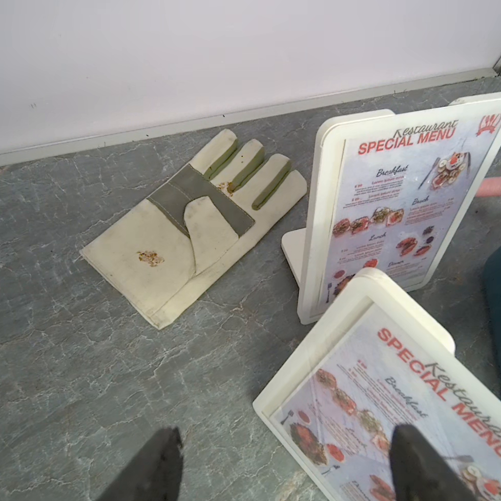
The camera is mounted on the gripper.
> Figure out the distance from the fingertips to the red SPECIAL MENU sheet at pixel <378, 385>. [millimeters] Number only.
116
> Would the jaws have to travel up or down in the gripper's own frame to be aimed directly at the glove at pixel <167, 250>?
down
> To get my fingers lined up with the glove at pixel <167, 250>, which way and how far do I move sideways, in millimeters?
128 left
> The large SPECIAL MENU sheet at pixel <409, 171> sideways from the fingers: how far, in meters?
0.105 right
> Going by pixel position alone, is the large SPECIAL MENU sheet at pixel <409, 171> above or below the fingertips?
above
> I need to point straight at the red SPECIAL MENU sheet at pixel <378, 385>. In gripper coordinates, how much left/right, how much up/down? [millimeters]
56 right; 63 down
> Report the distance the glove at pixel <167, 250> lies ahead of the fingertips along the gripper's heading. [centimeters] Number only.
29.4
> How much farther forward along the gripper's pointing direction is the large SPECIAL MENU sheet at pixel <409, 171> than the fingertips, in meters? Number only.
0.212
